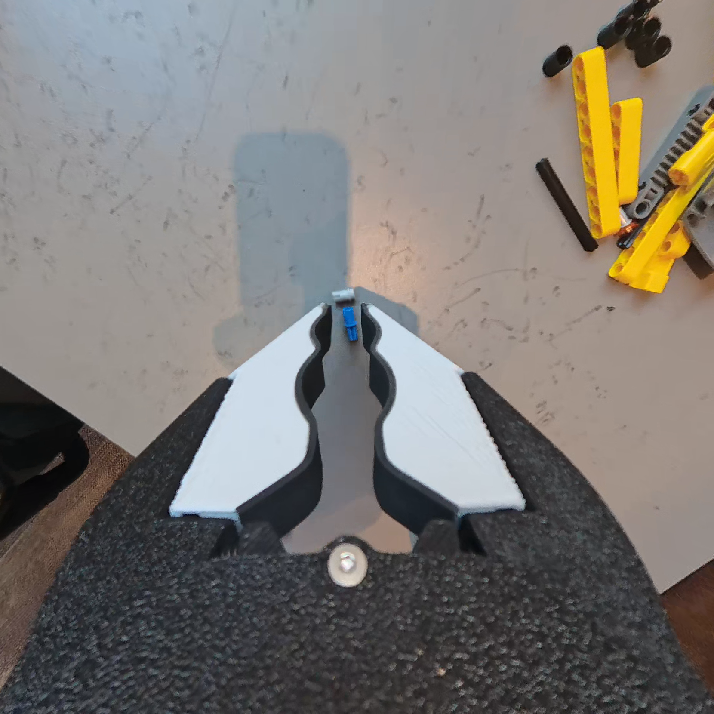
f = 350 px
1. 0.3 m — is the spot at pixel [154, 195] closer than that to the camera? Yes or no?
Yes.
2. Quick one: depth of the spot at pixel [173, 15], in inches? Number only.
4.8
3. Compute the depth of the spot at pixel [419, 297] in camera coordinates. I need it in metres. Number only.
0.164
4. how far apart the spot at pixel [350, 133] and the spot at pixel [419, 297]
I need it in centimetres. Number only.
7.6
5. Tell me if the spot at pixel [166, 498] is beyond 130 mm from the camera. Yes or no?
No.
